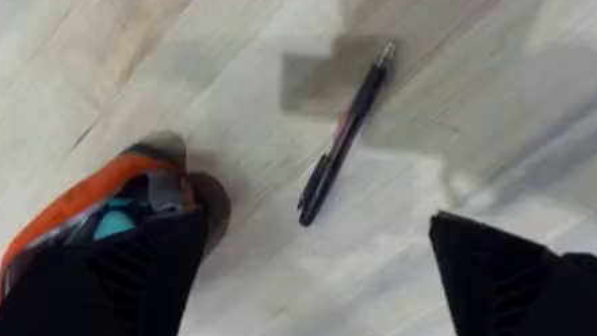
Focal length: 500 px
Please tell me the depth of the point at [505, 178] as seen from the camera. Tell me briefly.
Answer:
32.4 centimeters or so.
From where the camera stands, is the point at [370, 19] or the point at [195, 114] closer? Tell me briefly.
Answer:
The point at [370, 19], I think.
Going by depth from the camera, is the black pen located at [347, 133] the nearer one relative to the point at [131, 136]?
Answer:
yes
Work out whether the point at [295, 45] or the point at [590, 30] is the more distant one. Tell me briefly.
Answer:
The point at [295, 45].
Range to the point at [272, 49]? Tell me briefly.
Answer:
33.5 centimeters, roughly.
What is the true 3D distance from the black pen located at [347, 133] to the point at [131, 136]? Answer in a sentence.
Answer:
I get 16.9 centimeters.
I'm wondering how far the point at [295, 45] is from the point at [272, 49]. Tell me briefly.
Answer:
Around 1.6 centimeters.
dist the point at [505, 178] to the point at [195, 114]? Tell me briefly.
Answer:
~22.1 centimeters
